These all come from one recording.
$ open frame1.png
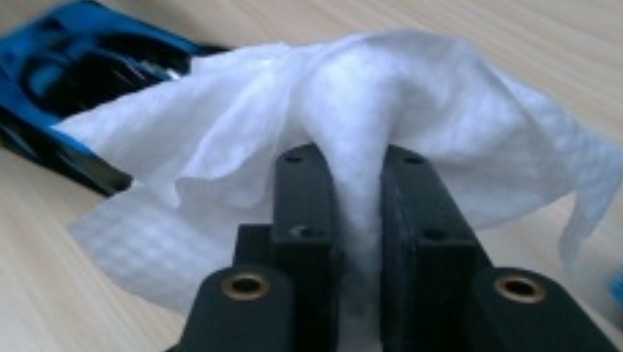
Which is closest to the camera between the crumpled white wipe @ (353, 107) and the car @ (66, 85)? The crumpled white wipe
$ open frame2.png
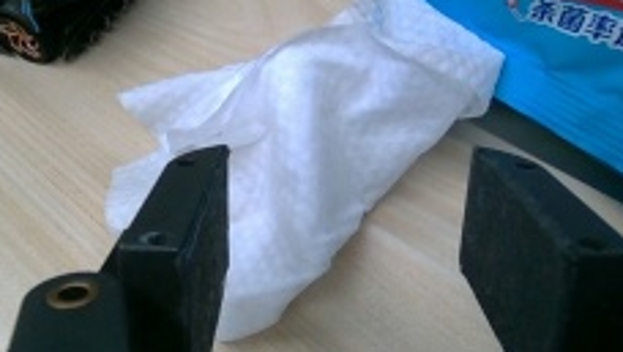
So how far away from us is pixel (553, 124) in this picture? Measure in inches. 5.8 inches
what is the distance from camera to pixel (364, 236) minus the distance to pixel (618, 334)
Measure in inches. 3.3 inches
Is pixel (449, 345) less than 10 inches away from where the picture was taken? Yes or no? Yes
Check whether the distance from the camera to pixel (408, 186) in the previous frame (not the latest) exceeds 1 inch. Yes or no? Yes
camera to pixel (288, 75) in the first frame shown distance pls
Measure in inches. 4.0 inches
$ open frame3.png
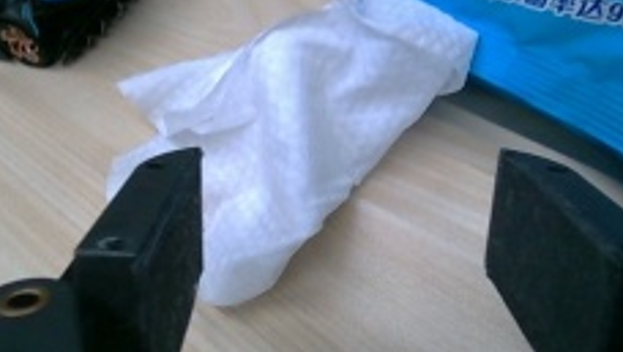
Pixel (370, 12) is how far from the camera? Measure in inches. 6.6 inches
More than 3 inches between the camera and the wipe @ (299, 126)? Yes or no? Yes
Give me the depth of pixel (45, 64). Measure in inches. 8.5 inches
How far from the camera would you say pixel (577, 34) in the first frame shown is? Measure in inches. 9.6 inches
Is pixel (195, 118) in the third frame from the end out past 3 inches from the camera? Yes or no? Yes
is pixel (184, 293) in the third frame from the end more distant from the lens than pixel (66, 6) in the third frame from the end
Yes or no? No
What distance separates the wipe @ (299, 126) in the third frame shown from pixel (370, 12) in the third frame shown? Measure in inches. 1.9 inches
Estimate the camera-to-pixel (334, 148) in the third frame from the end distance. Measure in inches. 3.7 inches
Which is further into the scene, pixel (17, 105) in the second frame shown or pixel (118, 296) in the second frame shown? Pixel (17, 105) in the second frame shown
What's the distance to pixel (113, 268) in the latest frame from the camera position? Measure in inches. 2.6 inches
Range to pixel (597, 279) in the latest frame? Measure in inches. 2.9 inches
